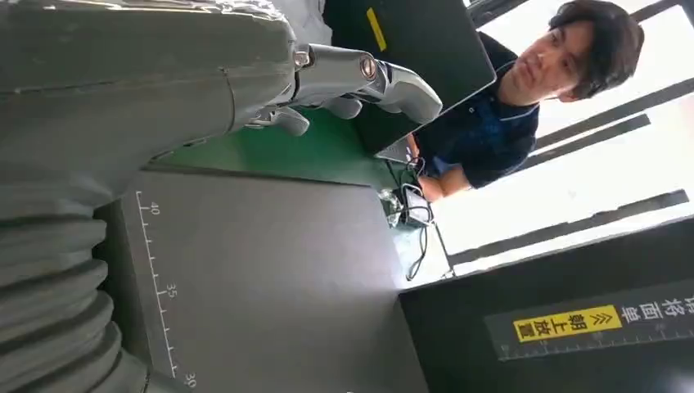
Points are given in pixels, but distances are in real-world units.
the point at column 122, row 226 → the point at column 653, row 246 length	0.402 metres
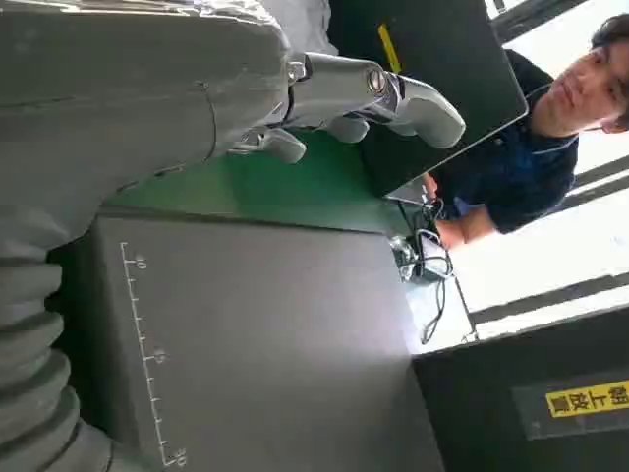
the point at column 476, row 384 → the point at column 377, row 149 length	0.330 metres
